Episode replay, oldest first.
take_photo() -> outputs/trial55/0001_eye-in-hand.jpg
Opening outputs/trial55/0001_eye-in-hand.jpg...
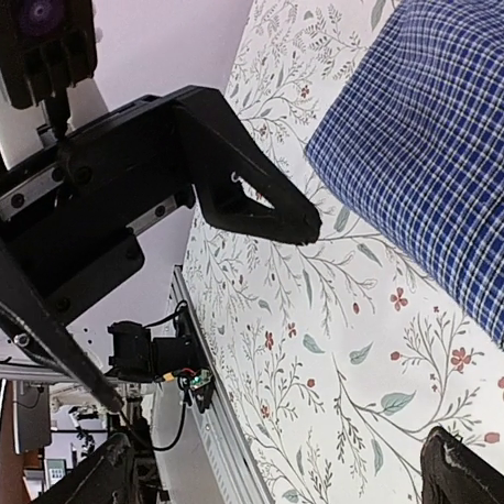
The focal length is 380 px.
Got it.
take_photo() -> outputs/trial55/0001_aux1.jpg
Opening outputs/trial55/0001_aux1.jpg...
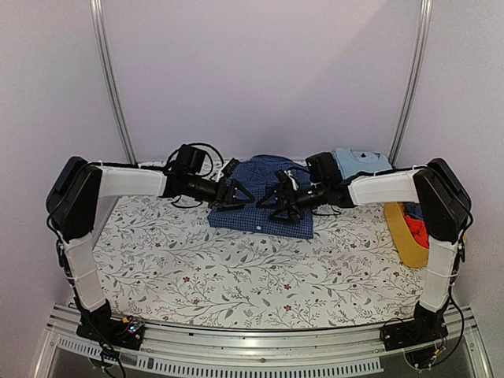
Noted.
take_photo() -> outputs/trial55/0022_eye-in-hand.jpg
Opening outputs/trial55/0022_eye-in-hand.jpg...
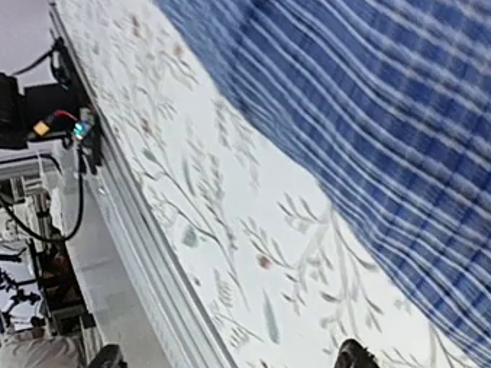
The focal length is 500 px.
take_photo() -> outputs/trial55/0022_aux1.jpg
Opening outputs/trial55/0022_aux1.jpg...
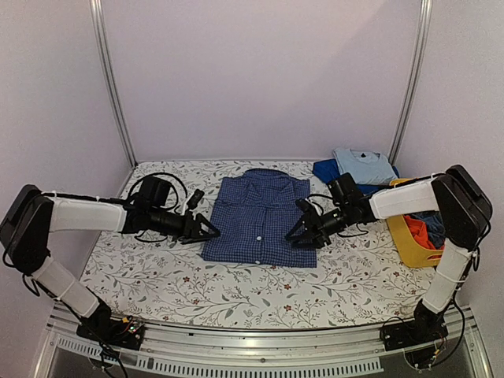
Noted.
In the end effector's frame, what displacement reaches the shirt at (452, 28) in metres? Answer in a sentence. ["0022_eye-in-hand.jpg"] 0.044 m right, 0.064 m up and 0.026 m forward to get there.
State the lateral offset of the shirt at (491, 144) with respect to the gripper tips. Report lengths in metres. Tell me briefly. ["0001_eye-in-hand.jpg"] Roughly 0.077 m right.
